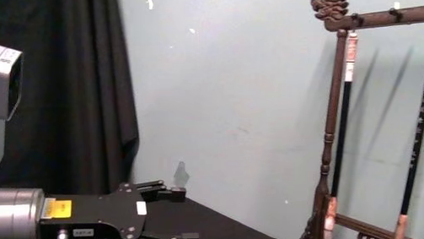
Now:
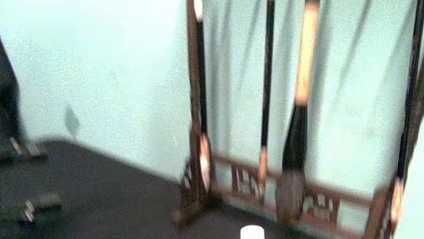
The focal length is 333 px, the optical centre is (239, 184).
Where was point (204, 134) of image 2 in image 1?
[333, 193]
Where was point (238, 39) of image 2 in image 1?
[373, 107]
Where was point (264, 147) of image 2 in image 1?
[404, 211]
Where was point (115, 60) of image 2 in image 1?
[237, 123]
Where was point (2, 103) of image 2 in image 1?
[122, 155]
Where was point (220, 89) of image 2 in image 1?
[346, 154]
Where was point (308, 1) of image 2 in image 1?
out of view
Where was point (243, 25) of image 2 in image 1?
[380, 94]
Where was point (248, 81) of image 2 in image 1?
[379, 147]
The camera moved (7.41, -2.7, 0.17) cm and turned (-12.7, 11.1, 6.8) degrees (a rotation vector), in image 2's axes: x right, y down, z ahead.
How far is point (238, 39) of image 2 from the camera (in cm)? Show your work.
In image 1: (373, 107)
Lens distortion: small
With the camera's turn undone = (373, 107) rotated by (12.7, -11.1, -6.8) degrees = (296, 18)
Parallax in x = 296 - 238 = 58 px
Pixels from centre = 296 - 239 = 57 px
Depth = (focal length * move right - pixels from centre * move ahead) / parallax = (333 * 7.41 - 57 * 0.17) / 58 = (2467.53 - 9.69) / 58 = 2457.84 / 58 = 42.4 cm
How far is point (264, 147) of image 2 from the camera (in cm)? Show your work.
In image 1: (404, 211)
Lens distortion: small
With the camera's turn undone = (404, 211) rotated by (12.7, -11.1, -6.8) degrees = (329, 123)
Parallax in x = 329 - 264 = 65 px
Pixels from centre = 329 - 239 = 90 px
Depth = (focal length * move right - pixels from centre * move ahead) / parallax = (333 * 7.41 - 90 * 0.17) / 65 = (2467.53 - 15.3) / 65 = 2452.23 / 65 = 37.7 cm
